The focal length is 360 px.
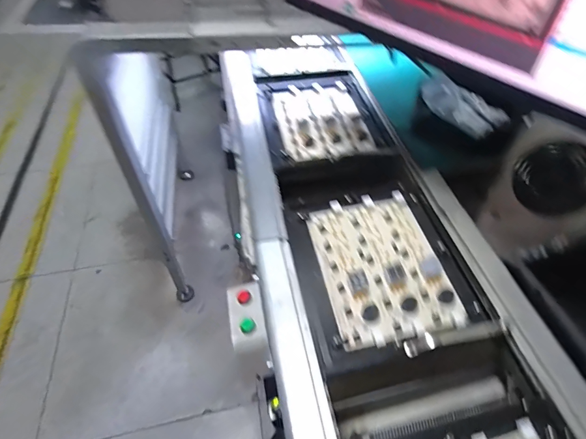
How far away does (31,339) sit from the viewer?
122.8cm

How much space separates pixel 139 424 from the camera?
1071 millimetres

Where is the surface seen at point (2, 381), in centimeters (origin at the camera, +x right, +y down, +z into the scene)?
(-85.1, 47.9, 114.5)

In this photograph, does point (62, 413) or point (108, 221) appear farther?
point (108, 221)

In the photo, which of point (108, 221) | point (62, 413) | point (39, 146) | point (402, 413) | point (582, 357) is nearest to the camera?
point (582, 357)

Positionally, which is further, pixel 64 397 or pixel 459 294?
pixel 64 397

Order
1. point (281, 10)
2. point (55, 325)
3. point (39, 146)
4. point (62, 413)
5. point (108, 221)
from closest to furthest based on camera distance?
point (281, 10) < point (62, 413) < point (55, 325) < point (108, 221) < point (39, 146)

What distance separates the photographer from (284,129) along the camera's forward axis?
0.701 metres

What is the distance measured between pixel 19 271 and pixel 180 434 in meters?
0.878

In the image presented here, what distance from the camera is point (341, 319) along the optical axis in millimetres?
443

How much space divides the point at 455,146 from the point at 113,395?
1161 millimetres

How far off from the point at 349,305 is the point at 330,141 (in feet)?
1.123

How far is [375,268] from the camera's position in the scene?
1.617 feet

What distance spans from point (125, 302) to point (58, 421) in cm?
37.5

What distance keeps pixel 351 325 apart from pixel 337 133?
0.392 m

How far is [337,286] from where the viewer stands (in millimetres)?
476

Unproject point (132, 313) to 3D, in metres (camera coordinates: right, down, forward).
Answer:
(-0.540, 0.321, 1.282)

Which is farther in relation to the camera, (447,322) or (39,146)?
(39,146)

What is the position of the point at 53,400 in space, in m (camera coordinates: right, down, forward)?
(-0.685, 0.525, 1.106)

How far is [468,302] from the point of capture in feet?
1.482

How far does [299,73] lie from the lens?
84.5cm

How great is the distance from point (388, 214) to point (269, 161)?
0.219 metres

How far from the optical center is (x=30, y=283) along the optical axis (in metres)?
1.362
